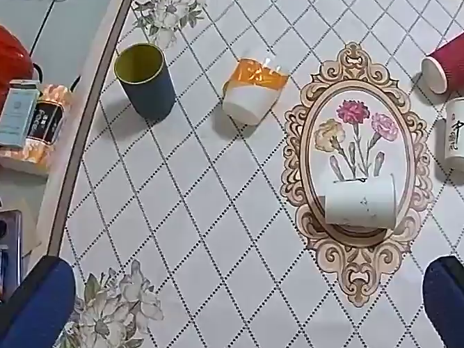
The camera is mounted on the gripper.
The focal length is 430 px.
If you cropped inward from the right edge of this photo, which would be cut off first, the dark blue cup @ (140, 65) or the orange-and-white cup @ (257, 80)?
the orange-and-white cup
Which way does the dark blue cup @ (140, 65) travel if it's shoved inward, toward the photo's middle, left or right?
right
